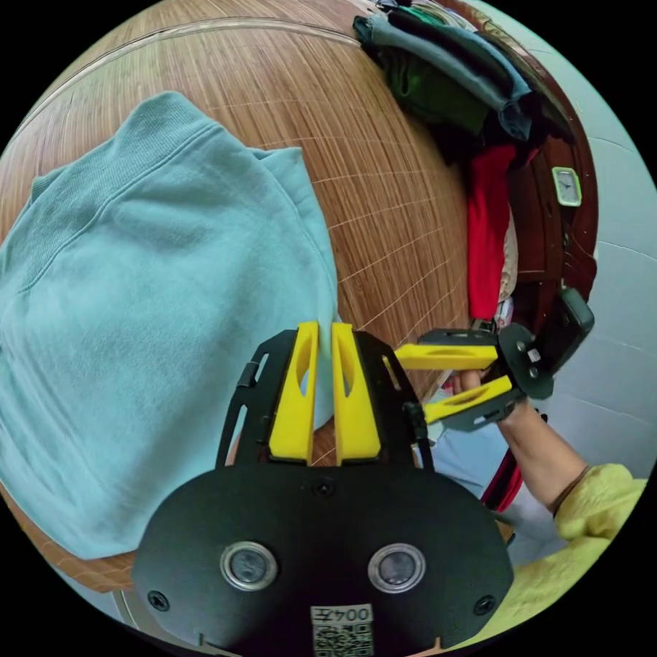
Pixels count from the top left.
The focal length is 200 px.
What's the depth to the spot at 436,277? A rough figure will do. Say it as you would aloud. -> Thirty-five centimetres.
Check: the spot at 396,182 nearer than 10 centimetres to camera? Write 1 for yes and 0 for no. -> 0
Report the depth value at the spot at 385,337. A rough figure will do. Say it as you would aloud. -> Twenty-eight centimetres.
